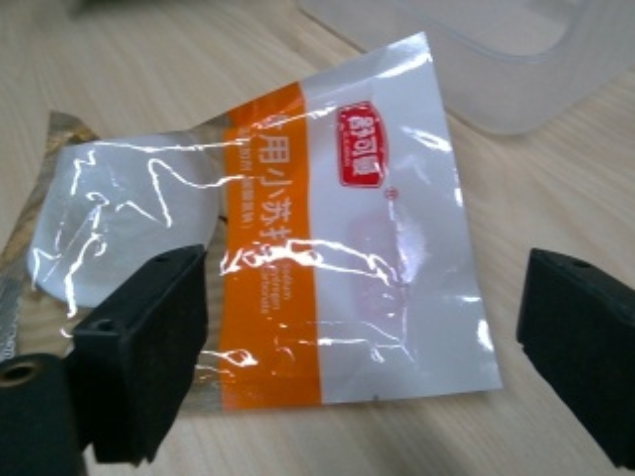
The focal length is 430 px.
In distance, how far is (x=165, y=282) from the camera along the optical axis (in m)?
0.081

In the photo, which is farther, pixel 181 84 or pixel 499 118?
pixel 181 84

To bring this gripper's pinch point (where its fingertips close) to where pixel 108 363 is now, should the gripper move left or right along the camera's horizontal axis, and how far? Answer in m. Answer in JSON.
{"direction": "left", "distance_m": 0.041}

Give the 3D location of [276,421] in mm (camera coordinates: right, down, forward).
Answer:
(-15, 67, 157)

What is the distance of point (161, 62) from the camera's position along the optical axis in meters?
0.307

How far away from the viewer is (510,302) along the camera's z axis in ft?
0.549

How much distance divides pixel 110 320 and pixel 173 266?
0.067 feet

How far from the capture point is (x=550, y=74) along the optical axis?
0.566 ft

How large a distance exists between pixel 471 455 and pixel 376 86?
0.151 m

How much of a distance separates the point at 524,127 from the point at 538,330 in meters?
0.142

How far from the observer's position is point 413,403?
15.3 centimetres

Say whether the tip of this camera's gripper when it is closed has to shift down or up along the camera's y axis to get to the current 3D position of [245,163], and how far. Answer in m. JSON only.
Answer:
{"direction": "up", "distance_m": 0.039}

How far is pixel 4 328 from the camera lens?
0.179 meters

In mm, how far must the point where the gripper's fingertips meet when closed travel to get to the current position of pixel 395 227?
61

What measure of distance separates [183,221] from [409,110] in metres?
0.108

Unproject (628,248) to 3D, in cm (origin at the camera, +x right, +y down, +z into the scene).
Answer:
(12.5, 0.4, 17.1)

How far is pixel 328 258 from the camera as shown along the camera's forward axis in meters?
0.170

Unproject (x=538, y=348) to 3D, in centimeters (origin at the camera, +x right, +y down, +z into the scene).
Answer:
(4.7, 2.4, 9.1)

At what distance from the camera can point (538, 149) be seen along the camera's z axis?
8.14 inches

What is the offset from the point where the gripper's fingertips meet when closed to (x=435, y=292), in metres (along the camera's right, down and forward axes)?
(0.034, 0.013, 0.046)

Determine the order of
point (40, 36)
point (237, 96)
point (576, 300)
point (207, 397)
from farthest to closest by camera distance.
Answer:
point (40, 36) > point (237, 96) > point (207, 397) > point (576, 300)

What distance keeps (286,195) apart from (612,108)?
0.171 m

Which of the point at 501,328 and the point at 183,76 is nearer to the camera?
the point at 501,328

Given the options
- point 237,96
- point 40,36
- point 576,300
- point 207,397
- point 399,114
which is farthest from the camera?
point 40,36

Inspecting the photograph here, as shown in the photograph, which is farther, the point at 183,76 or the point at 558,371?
the point at 183,76

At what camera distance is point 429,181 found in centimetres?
17.2

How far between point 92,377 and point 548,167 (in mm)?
203
